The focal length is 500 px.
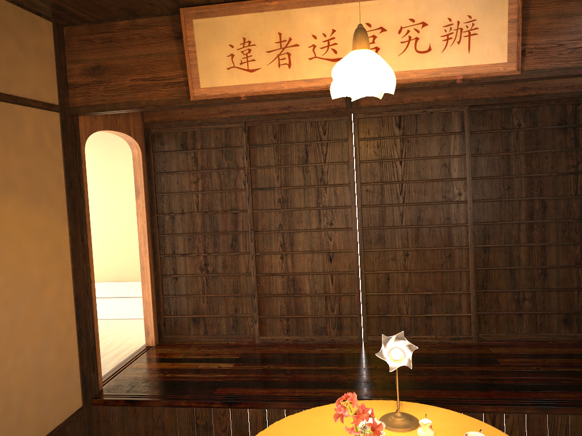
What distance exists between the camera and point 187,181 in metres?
4.64

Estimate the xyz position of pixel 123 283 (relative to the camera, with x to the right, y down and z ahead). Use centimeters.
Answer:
(-258, 122, 772)

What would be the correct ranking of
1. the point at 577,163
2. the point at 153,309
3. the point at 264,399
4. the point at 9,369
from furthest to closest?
the point at 153,309 → the point at 577,163 → the point at 264,399 → the point at 9,369

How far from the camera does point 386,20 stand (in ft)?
9.91

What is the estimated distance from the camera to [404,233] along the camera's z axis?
4.32 m

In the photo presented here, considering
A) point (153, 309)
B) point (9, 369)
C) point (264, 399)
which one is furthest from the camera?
point (153, 309)

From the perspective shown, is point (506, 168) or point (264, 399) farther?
point (506, 168)

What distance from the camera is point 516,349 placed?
4063 millimetres

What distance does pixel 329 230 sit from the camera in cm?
440

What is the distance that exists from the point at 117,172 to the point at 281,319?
4.42m

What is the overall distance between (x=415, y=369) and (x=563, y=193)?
74.7 inches

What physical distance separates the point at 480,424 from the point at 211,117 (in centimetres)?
321

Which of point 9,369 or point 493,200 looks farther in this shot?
point 493,200

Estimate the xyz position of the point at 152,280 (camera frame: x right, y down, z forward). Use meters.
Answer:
(-1.28, 0.71, 4.64)

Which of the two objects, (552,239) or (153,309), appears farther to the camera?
(153,309)

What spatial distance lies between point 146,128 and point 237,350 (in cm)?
215

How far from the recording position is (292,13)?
309 centimetres

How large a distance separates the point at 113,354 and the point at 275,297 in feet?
4.99

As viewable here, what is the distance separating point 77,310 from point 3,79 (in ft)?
5.12

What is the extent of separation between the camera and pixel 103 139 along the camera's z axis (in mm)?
7767

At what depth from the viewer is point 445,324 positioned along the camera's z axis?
4316 mm

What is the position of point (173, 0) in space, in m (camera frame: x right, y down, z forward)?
(-0.71, -1.24, 3.07)

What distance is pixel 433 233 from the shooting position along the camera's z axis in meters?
4.29
